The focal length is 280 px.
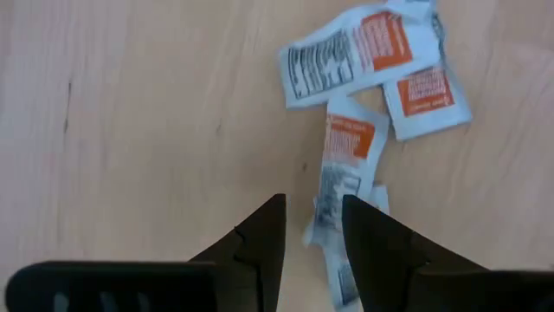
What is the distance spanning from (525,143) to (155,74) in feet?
0.515

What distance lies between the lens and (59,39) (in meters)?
0.112

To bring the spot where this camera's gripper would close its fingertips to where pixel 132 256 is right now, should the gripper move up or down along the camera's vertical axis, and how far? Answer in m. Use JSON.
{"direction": "down", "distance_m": 0.023}

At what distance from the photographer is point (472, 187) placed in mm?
118

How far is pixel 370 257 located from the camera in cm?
7.6

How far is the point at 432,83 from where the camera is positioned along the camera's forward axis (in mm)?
110

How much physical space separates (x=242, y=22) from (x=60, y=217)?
11.3 centimetres

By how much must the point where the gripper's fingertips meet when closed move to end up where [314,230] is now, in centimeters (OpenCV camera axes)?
(0.4, 1.0, 0.6)

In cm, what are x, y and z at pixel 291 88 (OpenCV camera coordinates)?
(0.5, -2.8, 11.2)

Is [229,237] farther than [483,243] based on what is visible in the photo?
No

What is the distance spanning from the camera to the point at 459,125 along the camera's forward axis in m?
0.114

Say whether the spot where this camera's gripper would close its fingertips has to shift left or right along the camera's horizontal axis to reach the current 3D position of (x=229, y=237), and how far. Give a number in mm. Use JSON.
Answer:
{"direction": "left", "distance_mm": 23}

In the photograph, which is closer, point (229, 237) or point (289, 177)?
point (229, 237)

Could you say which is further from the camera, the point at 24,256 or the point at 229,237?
the point at 24,256

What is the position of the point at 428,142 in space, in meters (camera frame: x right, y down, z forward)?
(0.062, -0.007, 0.115)

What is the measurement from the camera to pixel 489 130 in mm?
116

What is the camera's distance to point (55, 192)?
0.117 metres

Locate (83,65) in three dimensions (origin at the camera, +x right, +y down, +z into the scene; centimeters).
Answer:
(-8.0, -3.8, 11.3)

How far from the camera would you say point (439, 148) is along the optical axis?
0.116 metres

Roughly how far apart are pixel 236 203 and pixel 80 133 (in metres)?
0.071

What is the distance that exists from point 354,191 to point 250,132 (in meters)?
0.048

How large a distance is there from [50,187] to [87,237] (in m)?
0.026

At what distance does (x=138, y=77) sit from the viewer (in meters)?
0.114

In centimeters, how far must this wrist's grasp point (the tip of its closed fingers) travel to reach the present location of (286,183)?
1.4
